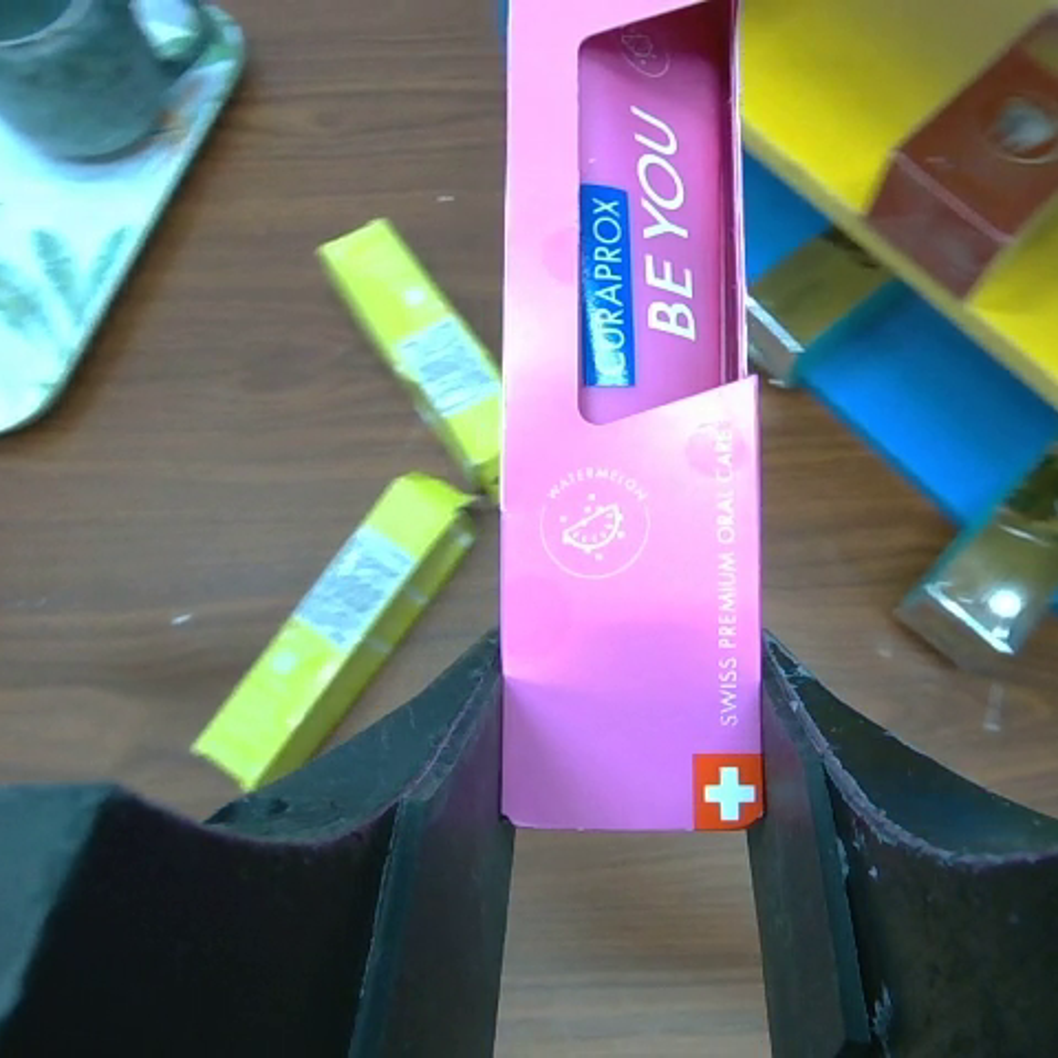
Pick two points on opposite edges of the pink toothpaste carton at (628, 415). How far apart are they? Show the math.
True span ≈ 3.7 cm
Edge pixels: (503, 415), (757, 415)
Span in pixels = 757 - 503 = 254 px
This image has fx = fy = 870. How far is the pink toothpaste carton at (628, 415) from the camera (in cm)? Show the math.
Depth = focal length * true span / span in pixels = 870 * 3.7 / 254 = 12.7 cm
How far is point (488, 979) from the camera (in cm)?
10.8
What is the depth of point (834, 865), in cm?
7.4
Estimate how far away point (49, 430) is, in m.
0.47
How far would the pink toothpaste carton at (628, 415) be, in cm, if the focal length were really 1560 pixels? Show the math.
Depth = focal length * true span / span in pixels = 1560 * 3.7 / 254 = 22.7 cm
